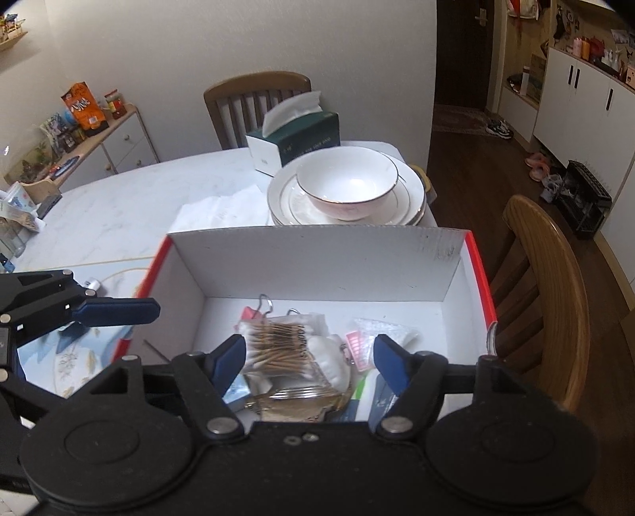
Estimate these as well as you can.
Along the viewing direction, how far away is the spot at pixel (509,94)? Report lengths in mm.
about 1833 mm

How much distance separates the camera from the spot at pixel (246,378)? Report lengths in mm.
about 240 mm

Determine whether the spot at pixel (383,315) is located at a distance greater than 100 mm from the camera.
yes

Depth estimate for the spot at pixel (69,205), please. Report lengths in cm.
about 58.3 cm

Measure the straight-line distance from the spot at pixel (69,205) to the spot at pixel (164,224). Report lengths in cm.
about 44.2 cm

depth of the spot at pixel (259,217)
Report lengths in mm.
about 419 mm

